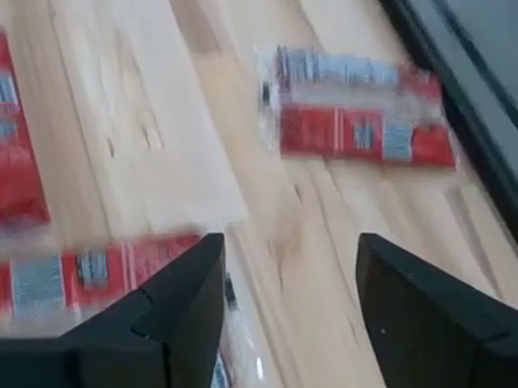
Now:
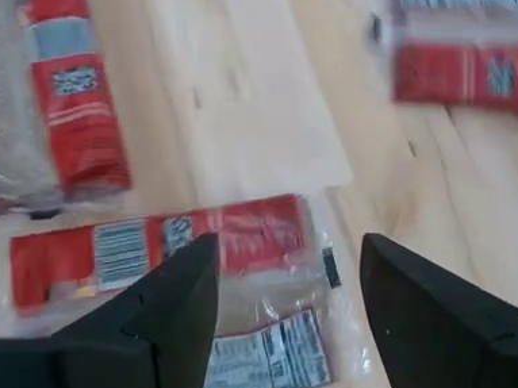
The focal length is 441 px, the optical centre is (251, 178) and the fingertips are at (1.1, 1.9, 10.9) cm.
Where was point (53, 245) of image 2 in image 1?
out of view
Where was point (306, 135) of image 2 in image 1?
[209, 180]
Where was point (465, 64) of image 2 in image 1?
[336, 124]
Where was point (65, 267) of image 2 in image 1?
out of view
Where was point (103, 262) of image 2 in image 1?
[20, 292]
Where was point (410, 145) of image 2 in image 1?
[295, 188]
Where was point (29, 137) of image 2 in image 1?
out of view
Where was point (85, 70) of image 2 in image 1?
[7, 122]
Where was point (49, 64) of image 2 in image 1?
out of view
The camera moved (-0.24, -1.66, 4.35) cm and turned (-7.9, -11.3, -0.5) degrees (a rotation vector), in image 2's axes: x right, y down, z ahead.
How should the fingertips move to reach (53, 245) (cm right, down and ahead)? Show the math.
Match in image 1: out of view, so can't triangulate
Depth ~ 23.3 cm
Right of the camera = (x - centre x) * depth / focal length = (53 - 251) * 23.3 / 441 = -10.5 cm
Down from the camera = (y - centre y) * depth / focal length = (245 - 178) * 23.3 / 441 = 3.5 cm
From the fingertips = (right, down, depth) - fingertips = (-10.5, 3.5, 23.3) - (1.1, 1.9, 10.9) = (-11.6, 1.6, 12.4) cm
If I closed now, would that point be between the fingertips? no
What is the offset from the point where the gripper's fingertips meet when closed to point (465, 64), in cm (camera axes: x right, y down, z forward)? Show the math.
Match in image 1: (336, 124)
Lens distortion: small, but the shift is too small to rely on once the turn is undone
Depth ~ 28.9 cm
Right of the camera ~ 14.2 cm
Down from the camera ~ -7.6 cm
From the fingertips = (right, down, depth) - fingertips = (14.2, -7.6, 28.9) - (1.1, 1.9, 10.9) = (13.1, -9.5, 18.0) cm
If I closed now, would that point be between the fingertips? no
